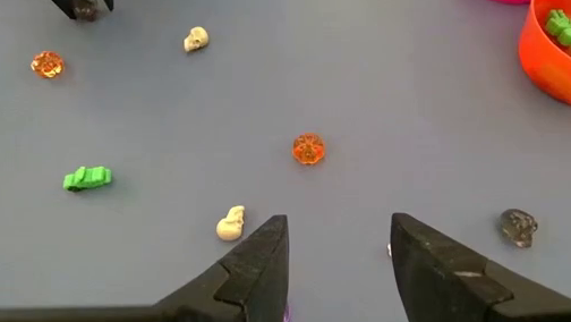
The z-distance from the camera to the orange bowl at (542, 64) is 260mm.
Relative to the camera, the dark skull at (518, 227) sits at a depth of 220mm.
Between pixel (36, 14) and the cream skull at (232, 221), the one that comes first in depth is the cream skull at (232, 221).
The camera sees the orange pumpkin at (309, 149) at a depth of 265mm.
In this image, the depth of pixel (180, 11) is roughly 354mm.
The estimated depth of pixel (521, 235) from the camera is 219mm.
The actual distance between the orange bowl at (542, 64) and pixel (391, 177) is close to 139mm.
